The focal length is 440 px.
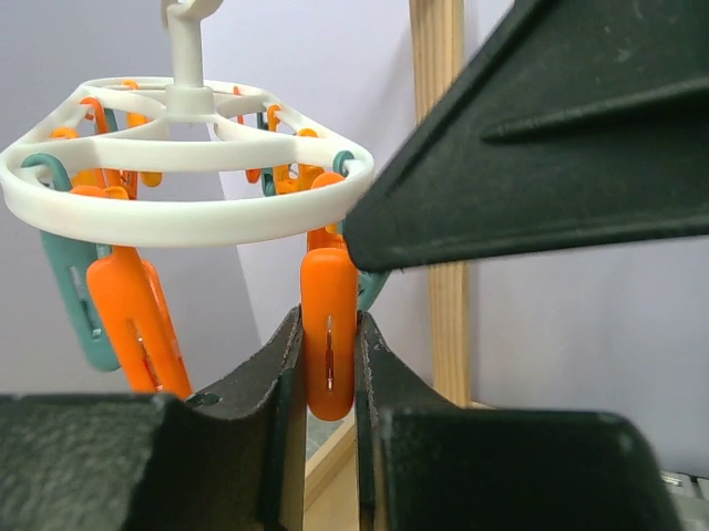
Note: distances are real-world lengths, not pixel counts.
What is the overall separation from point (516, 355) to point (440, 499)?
599 mm

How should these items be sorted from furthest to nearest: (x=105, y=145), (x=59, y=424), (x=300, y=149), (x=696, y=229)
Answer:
1. (x=300, y=149)
2. (x=105, y=145)
3. (x=696, y=229)
4. (x=59, y=424)

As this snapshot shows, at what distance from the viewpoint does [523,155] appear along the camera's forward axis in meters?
0.075

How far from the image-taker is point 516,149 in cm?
7.6

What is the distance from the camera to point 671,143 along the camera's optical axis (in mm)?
66

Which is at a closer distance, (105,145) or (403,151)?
(403,151)

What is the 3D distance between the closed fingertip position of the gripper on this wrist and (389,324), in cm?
50.1

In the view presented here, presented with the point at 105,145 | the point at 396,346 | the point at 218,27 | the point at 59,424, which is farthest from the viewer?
the point at 396,346

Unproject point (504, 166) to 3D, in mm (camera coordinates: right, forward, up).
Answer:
(27, 77, 18)

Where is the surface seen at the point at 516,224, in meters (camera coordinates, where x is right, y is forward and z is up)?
(0.029, 0.077, 0.008)

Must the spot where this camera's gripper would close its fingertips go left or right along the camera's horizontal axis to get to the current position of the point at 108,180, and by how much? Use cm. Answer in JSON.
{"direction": "left", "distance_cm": 9.2}

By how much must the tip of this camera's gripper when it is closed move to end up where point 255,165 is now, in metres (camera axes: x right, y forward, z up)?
(-0.034, 0.028, 0.060)

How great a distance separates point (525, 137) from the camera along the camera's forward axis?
7.5 cm

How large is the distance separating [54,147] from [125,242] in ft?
0.232

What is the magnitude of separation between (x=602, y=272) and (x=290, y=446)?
0.504m

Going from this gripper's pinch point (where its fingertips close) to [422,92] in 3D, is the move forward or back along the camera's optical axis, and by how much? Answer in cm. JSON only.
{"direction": "forward", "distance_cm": 27.7}

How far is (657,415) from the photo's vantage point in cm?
53.7

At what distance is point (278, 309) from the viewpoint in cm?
71.7

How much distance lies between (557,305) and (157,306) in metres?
0.509

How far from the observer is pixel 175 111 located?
0.705ft

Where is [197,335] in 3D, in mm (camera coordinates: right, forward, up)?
(-225, 629, -98)

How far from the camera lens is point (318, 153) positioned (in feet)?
0.619

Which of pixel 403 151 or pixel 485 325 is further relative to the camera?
pixel 485 325

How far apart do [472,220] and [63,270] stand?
0.110m

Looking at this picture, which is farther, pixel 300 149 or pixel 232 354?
pixel 232 354

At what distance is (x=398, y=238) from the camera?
3.34 inches

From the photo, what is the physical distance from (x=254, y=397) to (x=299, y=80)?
52.4 centimetres
